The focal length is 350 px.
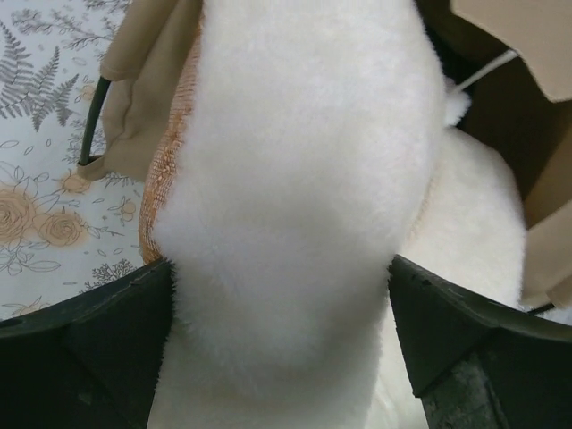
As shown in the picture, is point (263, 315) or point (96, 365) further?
point (263, 315)

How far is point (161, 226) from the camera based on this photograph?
13.4 cm

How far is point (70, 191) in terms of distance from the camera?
0.281m

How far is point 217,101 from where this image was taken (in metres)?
0.135

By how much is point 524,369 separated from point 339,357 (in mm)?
88

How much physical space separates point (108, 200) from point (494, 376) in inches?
11.64

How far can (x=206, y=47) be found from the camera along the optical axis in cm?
13.5

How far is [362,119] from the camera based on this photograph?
139mm

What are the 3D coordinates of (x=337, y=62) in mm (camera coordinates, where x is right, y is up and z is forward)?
(20, 62, 139)

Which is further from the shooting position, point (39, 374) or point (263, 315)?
point (263, 315)

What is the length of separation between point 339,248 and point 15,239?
0.258 meters

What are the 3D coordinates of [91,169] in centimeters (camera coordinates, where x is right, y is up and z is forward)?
(-16.0, 4.0, 28.3)

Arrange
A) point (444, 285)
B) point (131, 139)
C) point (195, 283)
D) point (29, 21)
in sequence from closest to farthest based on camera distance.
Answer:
point (444, 285) < point (195, 283) < point (131, 139) < point (29, 21)

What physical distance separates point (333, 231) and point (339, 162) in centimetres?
2.7

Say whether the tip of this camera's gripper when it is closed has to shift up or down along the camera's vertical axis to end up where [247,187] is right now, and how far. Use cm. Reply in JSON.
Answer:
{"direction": "up", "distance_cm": 3.1}

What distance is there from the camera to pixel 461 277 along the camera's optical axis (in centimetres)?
22.0

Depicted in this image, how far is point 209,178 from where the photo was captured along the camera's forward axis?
0.134 metres

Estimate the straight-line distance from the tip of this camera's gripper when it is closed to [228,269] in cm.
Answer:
2.6

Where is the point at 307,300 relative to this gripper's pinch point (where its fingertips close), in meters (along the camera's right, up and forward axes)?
(0.010, -0.013, -0.012)

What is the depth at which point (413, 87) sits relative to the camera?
0.477 ft

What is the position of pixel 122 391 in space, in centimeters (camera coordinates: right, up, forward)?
(-4.7, -5.0, 9.8)

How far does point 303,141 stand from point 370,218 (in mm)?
40

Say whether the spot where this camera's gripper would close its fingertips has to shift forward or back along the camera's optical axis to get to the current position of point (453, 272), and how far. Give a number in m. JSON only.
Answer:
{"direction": "forward", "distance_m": 0.070}

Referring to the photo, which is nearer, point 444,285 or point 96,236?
point 444,285

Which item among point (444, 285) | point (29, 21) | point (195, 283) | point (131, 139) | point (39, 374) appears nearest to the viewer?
point (39, 374)

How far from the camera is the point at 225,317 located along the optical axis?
0.134m

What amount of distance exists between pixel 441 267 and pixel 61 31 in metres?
0.363
